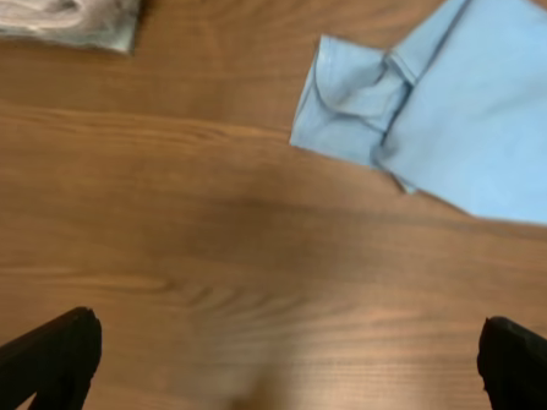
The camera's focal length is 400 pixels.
> left shift needed to align gripper with the stitched blue fabric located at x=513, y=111? Return a boolean.
False
> How far must the jaws travel forward to reach the level of the stitched blue fabric?
269 mm
